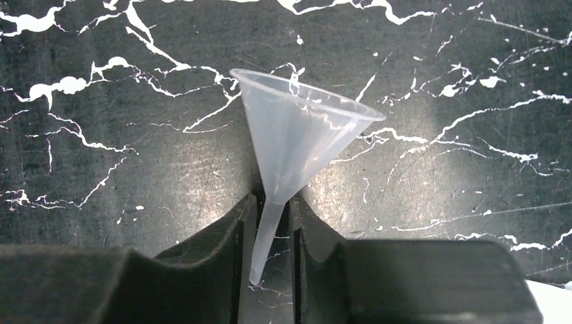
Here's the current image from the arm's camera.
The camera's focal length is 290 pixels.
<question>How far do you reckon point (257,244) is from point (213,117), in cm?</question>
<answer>6.9 cm</answer>
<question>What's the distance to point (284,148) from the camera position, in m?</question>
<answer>0.145 m</answer>
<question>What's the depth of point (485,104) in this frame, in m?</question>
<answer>0.153 m</answer>
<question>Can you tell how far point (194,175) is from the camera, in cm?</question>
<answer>15.2 cm</answer>
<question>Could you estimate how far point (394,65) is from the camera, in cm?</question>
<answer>15.0 cm</answer>
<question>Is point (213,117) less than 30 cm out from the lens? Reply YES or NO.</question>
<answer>YES</answer>
